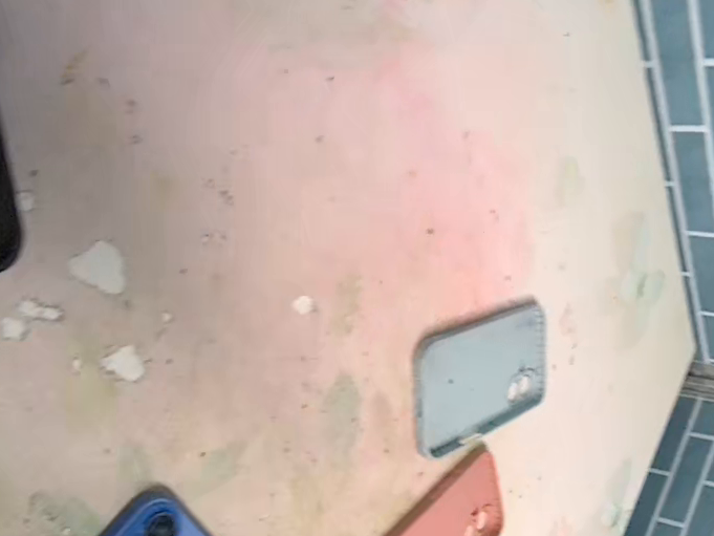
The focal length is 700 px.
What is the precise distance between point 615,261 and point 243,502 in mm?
429

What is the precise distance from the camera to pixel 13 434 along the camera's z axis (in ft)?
0.92

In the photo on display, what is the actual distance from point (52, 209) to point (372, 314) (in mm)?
171

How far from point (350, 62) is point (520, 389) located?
25.8 centimetres

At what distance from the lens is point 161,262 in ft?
1.05

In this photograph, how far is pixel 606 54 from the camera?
0.59 m

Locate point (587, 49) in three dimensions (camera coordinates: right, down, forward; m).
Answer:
(0.178, -0.152, 0.567)

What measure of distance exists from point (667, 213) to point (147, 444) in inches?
23.01

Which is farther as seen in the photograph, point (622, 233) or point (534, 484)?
point (622, 233)

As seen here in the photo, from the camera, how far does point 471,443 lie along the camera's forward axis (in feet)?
1.62

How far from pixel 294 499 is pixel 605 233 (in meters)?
0.38

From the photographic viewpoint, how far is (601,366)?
25.33 inches

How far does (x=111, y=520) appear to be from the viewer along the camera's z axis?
305mm

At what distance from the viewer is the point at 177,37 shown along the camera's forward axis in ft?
1.06

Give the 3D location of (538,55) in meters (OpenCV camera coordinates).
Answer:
(0.127, -0.133, 0.517)

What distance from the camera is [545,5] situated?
519mm

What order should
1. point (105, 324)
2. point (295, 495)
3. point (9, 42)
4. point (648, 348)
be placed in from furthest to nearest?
point (648, 348)
point (295, 495)
point (105, 324)
point (9, 42)

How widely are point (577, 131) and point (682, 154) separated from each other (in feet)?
0.59

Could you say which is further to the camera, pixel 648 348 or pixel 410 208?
pixel 648 348

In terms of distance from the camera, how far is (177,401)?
0.33 m

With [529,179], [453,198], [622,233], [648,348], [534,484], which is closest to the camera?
[453,198]

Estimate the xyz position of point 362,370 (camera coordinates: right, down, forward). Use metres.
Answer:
(0.003, 0.055, 0.409)
